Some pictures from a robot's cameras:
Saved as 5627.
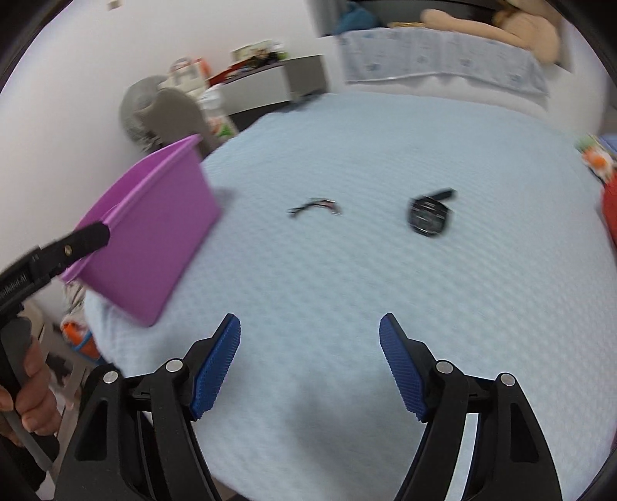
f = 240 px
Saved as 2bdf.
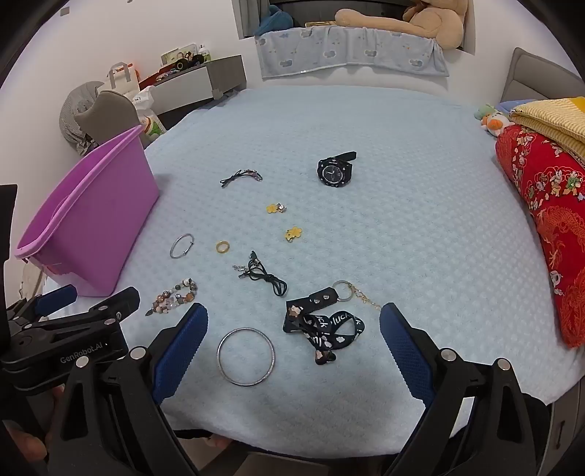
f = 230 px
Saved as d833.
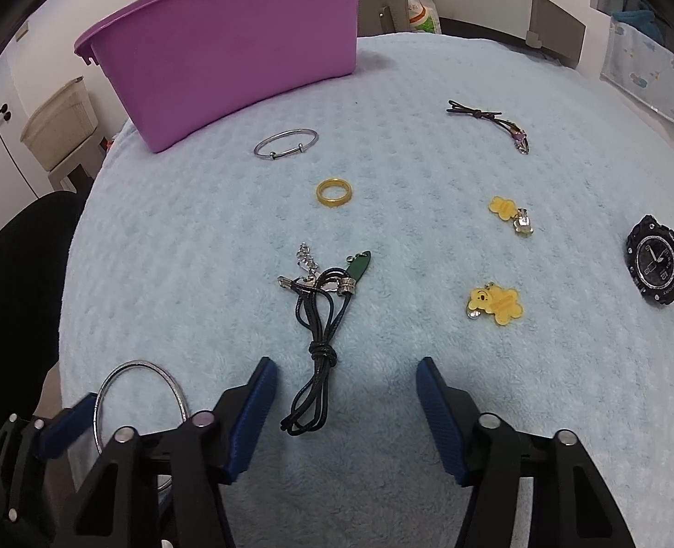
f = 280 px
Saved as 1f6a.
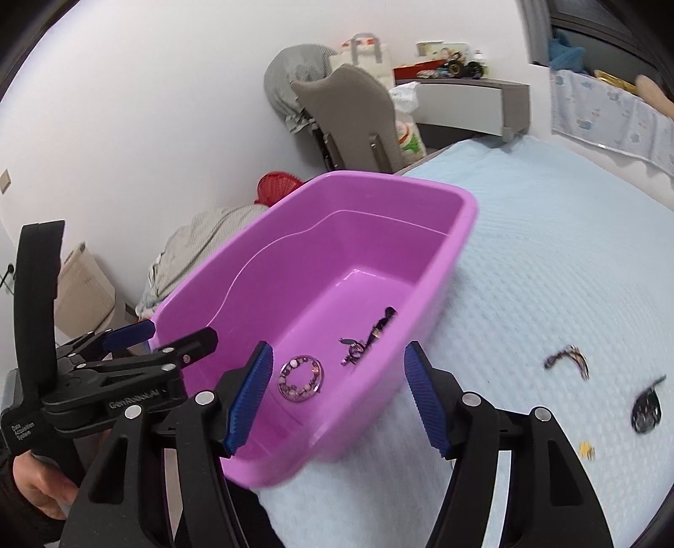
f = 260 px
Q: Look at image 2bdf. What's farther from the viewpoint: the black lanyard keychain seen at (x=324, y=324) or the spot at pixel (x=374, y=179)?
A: spot at pixel (x=374, y=179)
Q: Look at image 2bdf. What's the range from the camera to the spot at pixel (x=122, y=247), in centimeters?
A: 33.6
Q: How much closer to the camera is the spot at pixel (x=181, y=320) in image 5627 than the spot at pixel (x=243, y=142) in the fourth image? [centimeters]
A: 74.0
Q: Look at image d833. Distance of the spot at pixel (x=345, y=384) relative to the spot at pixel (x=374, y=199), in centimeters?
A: 10.8
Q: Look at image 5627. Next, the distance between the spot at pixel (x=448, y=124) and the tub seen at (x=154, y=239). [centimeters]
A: 85.5
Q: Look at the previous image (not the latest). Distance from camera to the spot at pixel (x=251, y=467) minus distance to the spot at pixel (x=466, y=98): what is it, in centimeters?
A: -17.0
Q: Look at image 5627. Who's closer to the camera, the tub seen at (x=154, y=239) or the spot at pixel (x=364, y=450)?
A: spot at pixel (x=364, y=450)
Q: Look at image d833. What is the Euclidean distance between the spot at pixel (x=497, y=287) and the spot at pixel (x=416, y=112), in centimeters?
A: 19.7
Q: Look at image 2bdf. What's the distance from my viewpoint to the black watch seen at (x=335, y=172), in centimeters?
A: 39.8
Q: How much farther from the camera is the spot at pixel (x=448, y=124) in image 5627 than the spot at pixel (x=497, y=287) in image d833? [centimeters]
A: 45.7
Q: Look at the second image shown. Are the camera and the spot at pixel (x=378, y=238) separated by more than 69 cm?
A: no
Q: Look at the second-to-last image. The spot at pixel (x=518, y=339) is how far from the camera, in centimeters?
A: 10.8
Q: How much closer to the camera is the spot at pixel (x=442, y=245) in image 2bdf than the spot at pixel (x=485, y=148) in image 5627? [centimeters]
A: 15.7
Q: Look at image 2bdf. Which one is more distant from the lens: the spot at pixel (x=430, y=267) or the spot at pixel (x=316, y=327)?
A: spot at pixel (x=430, y=267)
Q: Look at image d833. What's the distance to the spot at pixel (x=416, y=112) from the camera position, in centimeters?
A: 23.4
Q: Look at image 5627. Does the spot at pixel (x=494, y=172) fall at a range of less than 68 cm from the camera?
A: yes
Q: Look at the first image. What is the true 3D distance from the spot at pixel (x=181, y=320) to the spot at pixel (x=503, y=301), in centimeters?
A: 46.4
